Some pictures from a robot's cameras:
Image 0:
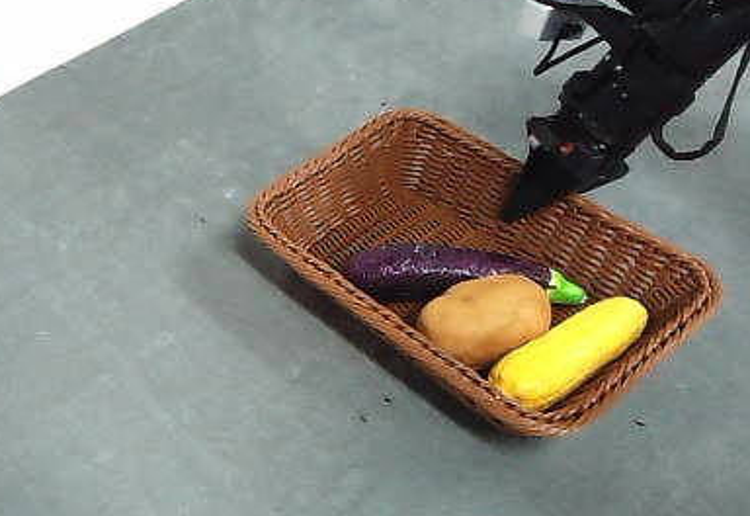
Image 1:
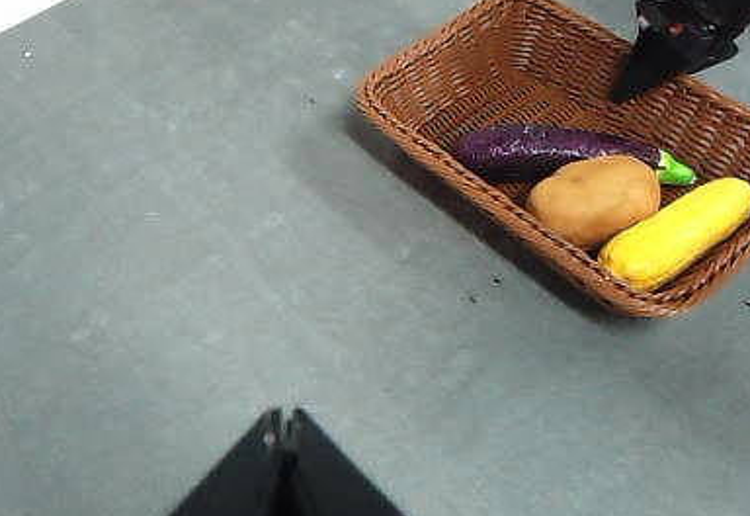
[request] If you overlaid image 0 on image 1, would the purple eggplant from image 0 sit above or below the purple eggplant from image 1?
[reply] Below.
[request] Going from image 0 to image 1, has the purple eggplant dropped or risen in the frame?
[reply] Risen.
